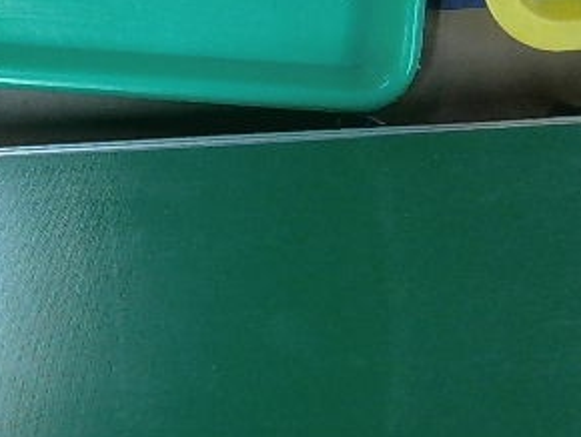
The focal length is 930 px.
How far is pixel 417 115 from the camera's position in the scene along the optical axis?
48.4 centimetres

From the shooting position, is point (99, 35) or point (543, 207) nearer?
point (543, 207)

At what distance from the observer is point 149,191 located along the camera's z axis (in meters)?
0.415

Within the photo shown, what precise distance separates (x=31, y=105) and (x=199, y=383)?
17.0 centimetres

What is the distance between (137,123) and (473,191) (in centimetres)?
17.7

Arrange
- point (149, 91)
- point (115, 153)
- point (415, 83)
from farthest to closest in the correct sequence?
point (415, 83)
point (149, 91)
point (115, 153)

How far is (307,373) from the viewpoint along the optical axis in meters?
0.435

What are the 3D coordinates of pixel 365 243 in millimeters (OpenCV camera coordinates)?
(34, 11, 422)

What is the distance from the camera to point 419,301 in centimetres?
42.8

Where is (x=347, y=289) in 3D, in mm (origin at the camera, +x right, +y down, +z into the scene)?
(26, 32, 427)

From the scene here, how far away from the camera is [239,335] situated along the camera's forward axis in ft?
1.413

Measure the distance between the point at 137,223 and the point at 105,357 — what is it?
0.216ft

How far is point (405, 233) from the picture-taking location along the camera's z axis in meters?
0.422

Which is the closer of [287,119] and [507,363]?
[507,363]

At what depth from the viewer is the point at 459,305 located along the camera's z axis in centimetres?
42.9

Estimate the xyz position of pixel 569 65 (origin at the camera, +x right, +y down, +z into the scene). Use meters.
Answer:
(0.143, -0.079, 0.480)

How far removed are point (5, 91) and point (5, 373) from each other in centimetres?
14.6

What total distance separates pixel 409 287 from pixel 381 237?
0.026 m

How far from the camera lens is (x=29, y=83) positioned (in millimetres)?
447

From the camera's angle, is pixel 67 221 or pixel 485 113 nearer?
pixel 67 221

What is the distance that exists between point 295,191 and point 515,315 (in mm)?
114

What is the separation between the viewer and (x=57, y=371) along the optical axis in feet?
1.420

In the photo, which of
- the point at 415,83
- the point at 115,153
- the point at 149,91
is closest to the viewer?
the point at 115,153
